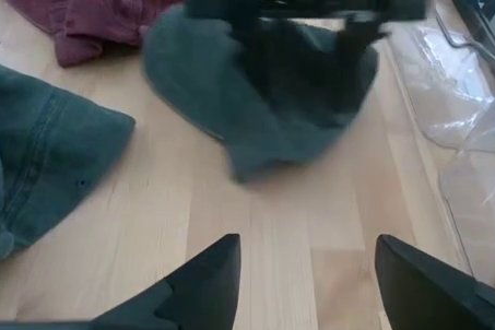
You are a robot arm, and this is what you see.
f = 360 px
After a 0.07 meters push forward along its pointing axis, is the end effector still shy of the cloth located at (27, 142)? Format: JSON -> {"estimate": true}
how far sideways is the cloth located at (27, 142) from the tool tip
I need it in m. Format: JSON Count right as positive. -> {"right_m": -0.189}
